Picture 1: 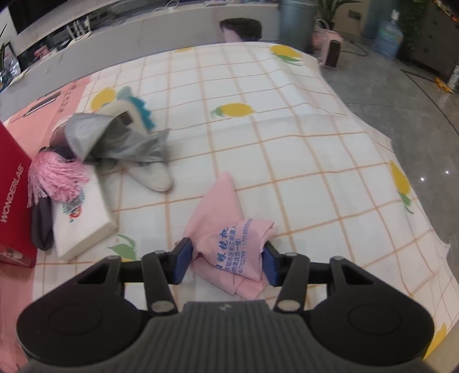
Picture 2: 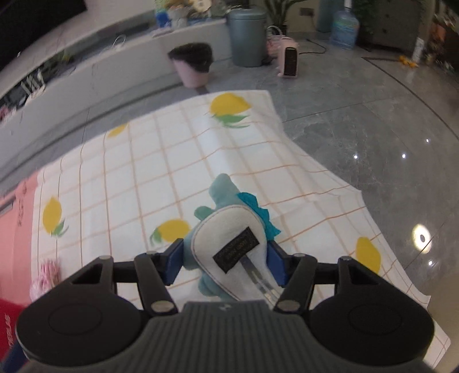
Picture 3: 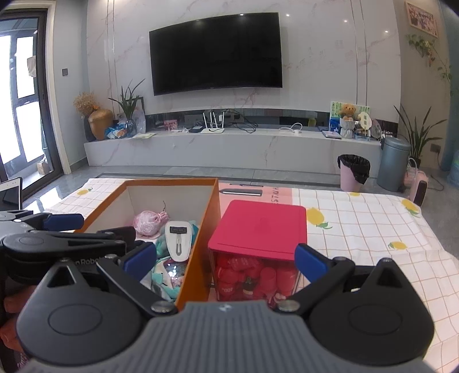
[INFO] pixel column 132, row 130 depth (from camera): 204.8 centimetres
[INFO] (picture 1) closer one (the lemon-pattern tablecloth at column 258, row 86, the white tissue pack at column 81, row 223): the white tissue pack
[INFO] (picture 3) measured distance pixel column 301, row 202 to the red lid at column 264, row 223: 28.4 centimetres
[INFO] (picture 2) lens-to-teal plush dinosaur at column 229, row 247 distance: 11.7 centimetres
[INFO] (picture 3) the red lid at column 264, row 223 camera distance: 28.5 centimetres
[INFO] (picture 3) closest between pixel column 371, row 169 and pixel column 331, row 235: pixel column 331, row 235
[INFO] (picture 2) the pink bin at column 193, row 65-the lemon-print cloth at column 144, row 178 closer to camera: the lemon-print cloth
